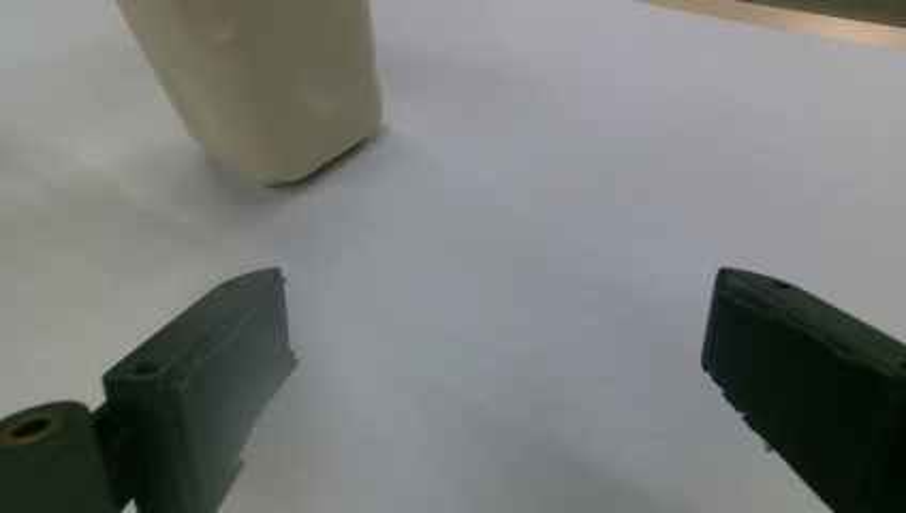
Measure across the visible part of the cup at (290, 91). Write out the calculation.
Physical span ≈ 9.3 cm
Edge pixels: (165, 91), (379, 91)
Span in the image = 379 - 165 = 214 px
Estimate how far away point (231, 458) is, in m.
0.07
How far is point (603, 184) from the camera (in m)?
0.21
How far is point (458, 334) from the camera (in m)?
0.16
